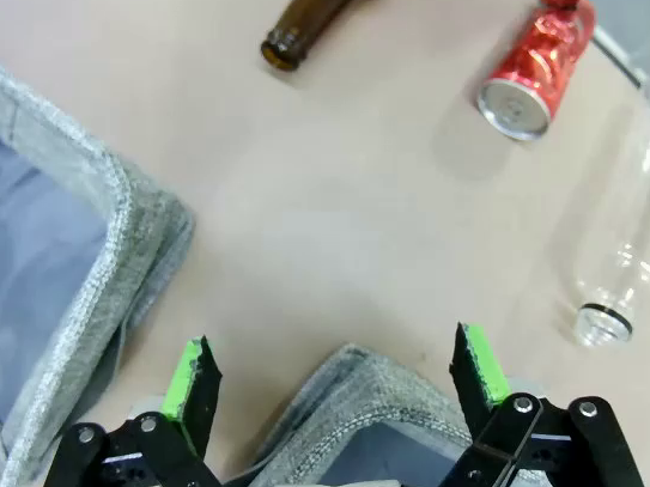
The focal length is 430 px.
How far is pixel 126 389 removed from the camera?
9.11 inches

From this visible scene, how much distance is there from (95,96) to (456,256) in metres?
0.254

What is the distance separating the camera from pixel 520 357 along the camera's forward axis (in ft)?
0.876

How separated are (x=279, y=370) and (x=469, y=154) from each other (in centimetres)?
18.2

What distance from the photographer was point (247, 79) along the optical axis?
0.848 ft

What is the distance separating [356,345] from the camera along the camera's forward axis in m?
0.252

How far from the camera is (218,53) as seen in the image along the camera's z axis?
0.257m

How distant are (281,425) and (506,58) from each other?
0.265 metres

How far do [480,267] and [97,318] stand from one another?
221 millimetres

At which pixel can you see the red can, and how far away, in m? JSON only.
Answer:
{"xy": [536, 60], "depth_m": 0.236}

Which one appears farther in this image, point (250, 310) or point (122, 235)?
point (250, 310)

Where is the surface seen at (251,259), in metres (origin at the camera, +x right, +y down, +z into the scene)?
(-0.042, 0.009, 0.249)

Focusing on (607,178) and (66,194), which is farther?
(607,178)

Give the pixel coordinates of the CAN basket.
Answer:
(357,403)

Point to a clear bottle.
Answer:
[644,219]

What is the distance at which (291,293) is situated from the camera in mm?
251

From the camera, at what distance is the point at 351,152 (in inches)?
10.36

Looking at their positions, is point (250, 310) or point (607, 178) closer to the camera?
point (250, 310)

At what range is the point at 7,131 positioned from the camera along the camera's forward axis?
0.219 meters

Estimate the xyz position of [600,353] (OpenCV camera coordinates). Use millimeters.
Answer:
(207, 83, 277)
